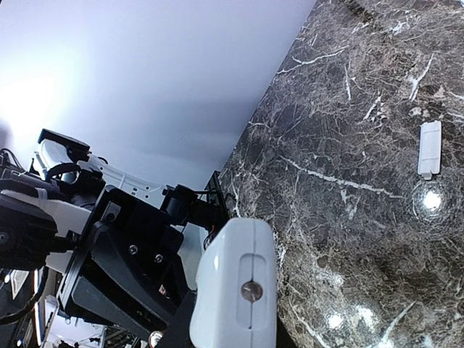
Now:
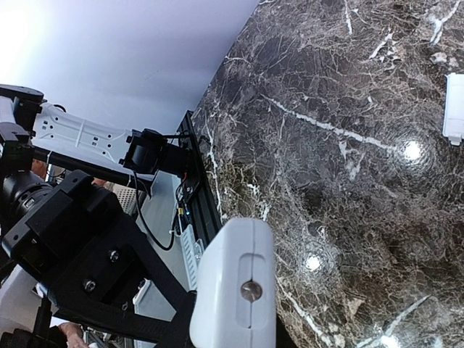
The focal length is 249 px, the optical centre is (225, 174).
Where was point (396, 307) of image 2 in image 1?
[390, 315]
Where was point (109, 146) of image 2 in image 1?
[146, 196]
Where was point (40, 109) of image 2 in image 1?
[87, 158]
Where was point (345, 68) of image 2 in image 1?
[345, 129]
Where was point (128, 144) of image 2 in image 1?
[163, 196]
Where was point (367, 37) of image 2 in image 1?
[362, 101]
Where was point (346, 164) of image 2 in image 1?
[346, 207]
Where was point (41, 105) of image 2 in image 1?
[88, 155]
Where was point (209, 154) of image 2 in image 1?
[235, 209]
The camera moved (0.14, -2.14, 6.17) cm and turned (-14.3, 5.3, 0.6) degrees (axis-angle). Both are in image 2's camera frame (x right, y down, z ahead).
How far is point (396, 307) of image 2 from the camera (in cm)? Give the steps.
Same point in image 1: (390, 315)
Lens distortion: too large to triangulate
Depth by eye: about 13.3 cm
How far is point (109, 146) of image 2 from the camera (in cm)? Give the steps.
Same point in image 1: (146, 196)
Lens distortion: too large to triangulate
Depth by eye: about 43.2 cm
